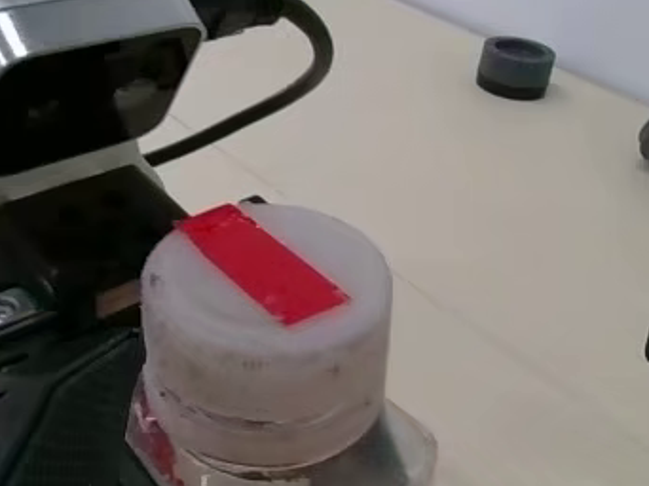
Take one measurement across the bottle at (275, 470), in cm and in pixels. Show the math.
Actual size ≈ 5.0 cm
Endpoints: (150, 470), (433, 470)
Size in pixels = 433 − 150 = 283 px
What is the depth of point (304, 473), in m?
0.117
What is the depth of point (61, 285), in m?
0.152
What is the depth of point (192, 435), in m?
0.114
